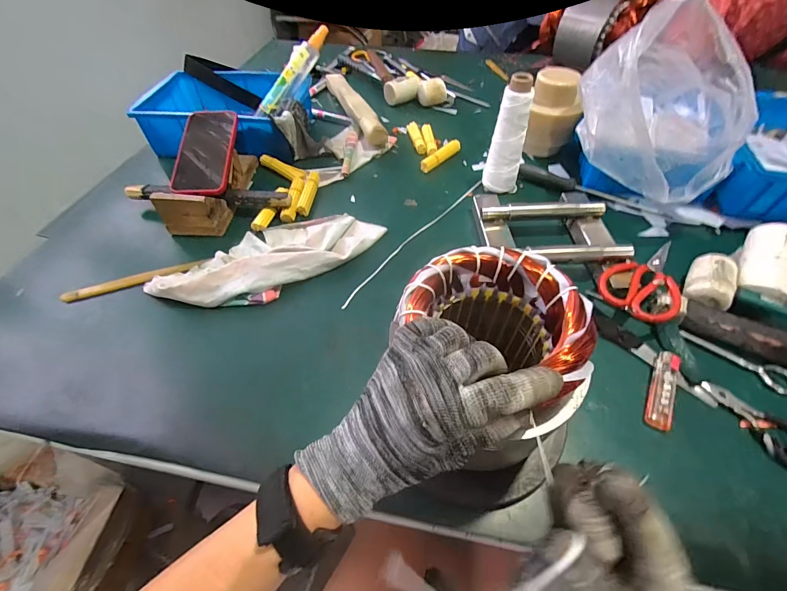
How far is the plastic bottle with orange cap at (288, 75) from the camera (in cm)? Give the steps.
Endpoints: (323, 24), (267, 115)
True size ≈ 21.1 cm
Apparent size = √((323 - 267)² + (115 - 24)²) = 107 px
Focal length ≈ 370 px
Depth = focal length × true size / apparent size = 370 × 21.1 / 107 = 73.0 cm
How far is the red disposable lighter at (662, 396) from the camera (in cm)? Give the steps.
Endpoints: (669, 351), (656, 430)
True size ≈ 8.5 cm
Apparent size = √((669 - 656)² + (430 - 351)²) = 80 px
Depth = focal length × true size / apparent size = 370 × 8.5 / 80 = 39.3 cm
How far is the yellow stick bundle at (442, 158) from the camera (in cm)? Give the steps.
Endpoints: (420, 169), (460, 142)
True size ≈ 9.1 cm
Apparent size = √((460 - 420)² + (169 - 142)²) = 48 px
Depth = focal length × true size / apparent size = 370 × 9.1 / 48 = 70.1 cm
